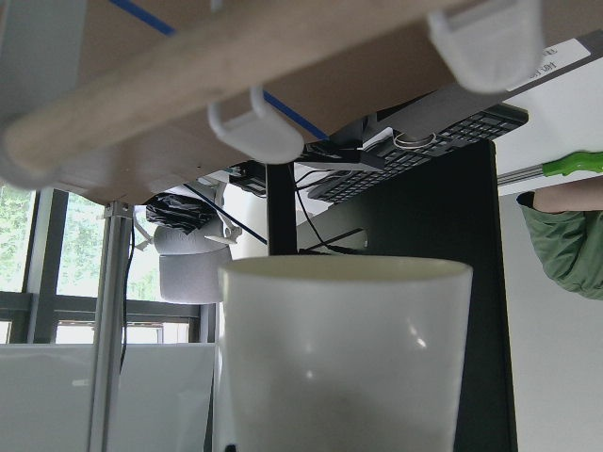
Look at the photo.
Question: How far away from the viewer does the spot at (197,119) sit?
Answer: Approximately 0.435 m.

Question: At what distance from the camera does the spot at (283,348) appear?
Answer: Approximately 0.096 m.

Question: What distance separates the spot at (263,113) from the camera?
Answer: Approximately 0.120 m.

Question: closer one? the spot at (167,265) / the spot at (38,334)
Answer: The spot at (38,334).

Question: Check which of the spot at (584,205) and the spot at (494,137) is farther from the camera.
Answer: The spot at (584,205).

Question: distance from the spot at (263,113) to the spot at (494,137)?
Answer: Approximately 0.652 m.

